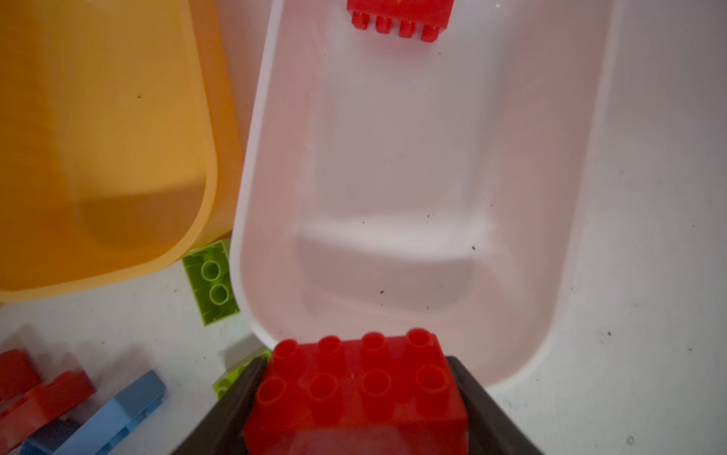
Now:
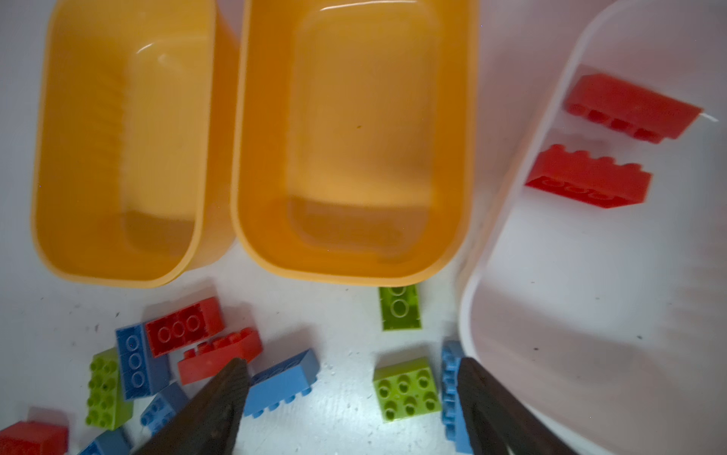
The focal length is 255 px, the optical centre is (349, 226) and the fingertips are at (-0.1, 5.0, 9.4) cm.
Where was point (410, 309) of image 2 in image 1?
[230, 292]
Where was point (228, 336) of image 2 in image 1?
[28, 393]
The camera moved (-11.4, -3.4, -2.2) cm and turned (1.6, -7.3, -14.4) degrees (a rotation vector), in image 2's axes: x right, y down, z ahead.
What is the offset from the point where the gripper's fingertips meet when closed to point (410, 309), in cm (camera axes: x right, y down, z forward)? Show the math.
Match in image 1: (230, 292)
Lens distortion: small
Corrected for the turn = (230, 292) rotated by (-1.6, 7.3, 14.4) degrees = (254, 270)
Shift in x = 254 − 410 = -156 px
Pixels from centre = 254 − 349 = -95 px
Depth = (focal length × move right − pixels from centre × move ahead) / shift = (255 × (-11.4) − (-95) × (-2.2)) / (-156) = (-2907 − 209) / (-156) = -3116 / (-156) = 20.0 cm
Right of the camera ≈ 4.8 cm
Down from the camera ≈ 6.1 cm
Offset = (right, down, depth) − fingertips = (4.8, 6.1, 20.0) − (-0.1, 5.0, 9.4) = (4.9, 1.1, 10.6) cm
Would the fingertips close on that exact spot? no
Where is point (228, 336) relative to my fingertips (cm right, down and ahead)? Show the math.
Match in image 1: (28, 393)
Lens distortion: small
Corrected for the turn = (28, 393) rotated by (-1.6, 7.3, 14.4) degrees = (71, 308)
Shift in x = 71 − 228 = -157 px
Pixels from centre = 71 − 349 = -278 px
Depth = (focal length × move right − pixels from centre × move ahead) / shift = (255 × (-11.4) − (-278) × (-2.2)) / (-157) = (-2907 − 611.6) / (-157) = -3518.6 / (-157) = 22.4 cm
Right of the camera ≈ -10.6 cm
Down from the camera ≈ 9.1 cm
Offset = (right, down, depth) − fingertips = (-10.6, 9.1, 22.4) − (-0.1, 5.0, 9.4) = (-10.5, 4.1, 13.0) cm
Would the fingertips close on that exact spot? no
